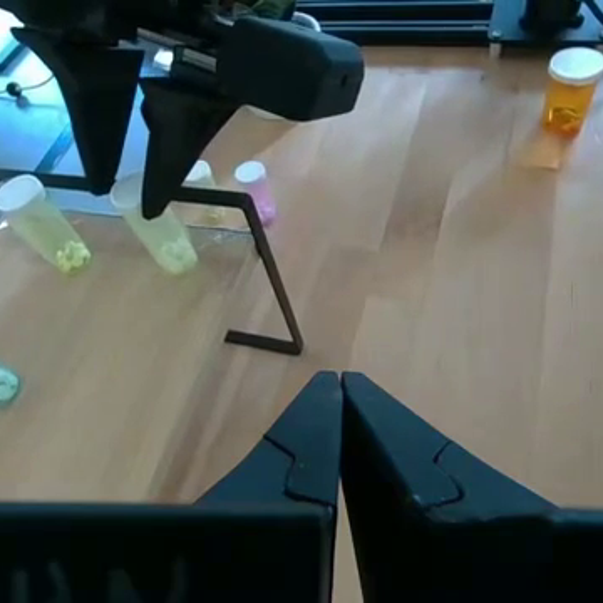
If the yellowish medicine bottle at pixel (577,64) were spun around to face directly away from the pink bottle at pixel (248,175), which side of the picture would it be facing, right or left? -> Right
If a laser dot intended for the yellowish medicine bottle at pixel (577,64) fell on the pink bottle at pixel (248,175), would the dot be off to the right or left of where it should be? -> Left
To crop the pink bottle at pixel (248,175) out of the photo while keeping the yellowish medicine bottle at pixel (577,64), which edge should you trim from: top or bottom? -> Bottom
